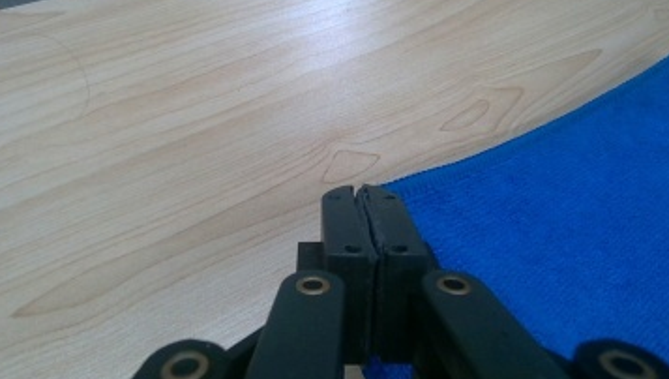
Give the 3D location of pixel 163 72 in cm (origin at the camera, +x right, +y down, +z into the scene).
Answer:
(-8.9, -6.1, 20.8)

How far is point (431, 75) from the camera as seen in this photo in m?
0.229

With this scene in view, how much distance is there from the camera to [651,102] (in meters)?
0.227

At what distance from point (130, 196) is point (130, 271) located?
34 millimetres

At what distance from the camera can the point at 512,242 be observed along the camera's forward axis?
17.2 cm

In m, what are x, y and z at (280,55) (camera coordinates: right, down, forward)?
(-0.030, -0.074, 0.225)

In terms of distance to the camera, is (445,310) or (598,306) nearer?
(445,310)

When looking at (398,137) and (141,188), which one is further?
(398,137)

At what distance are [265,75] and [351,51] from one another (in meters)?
0.053

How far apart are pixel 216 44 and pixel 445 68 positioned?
129 mm

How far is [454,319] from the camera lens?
64mm

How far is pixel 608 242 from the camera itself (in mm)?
176

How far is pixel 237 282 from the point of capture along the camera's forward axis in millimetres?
153

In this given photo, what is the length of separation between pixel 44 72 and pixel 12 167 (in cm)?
6.0

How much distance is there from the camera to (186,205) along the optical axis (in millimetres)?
168

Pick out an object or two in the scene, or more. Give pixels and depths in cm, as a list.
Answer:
- blue cloth (574, 244): 17.4 cm

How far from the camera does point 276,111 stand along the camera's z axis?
0.661ft
